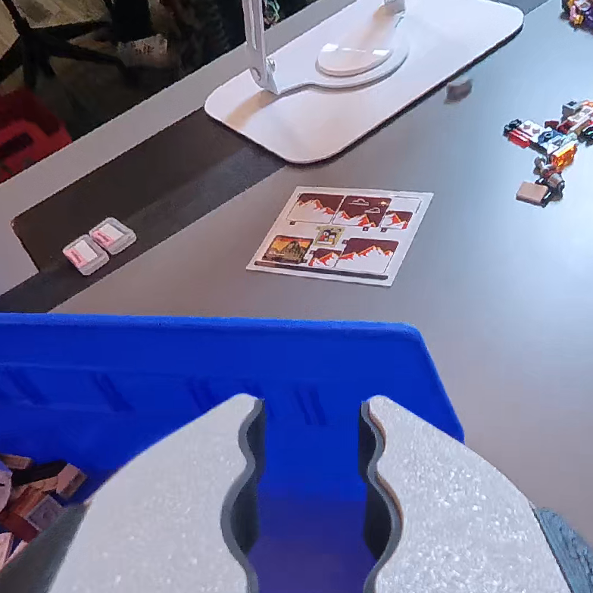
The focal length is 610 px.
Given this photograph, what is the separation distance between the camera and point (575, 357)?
29.3 centimetres

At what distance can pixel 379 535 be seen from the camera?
0.097 metres

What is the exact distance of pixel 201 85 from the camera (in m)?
0.605

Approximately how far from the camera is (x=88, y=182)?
0.538m

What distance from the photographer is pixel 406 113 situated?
0.487 meters
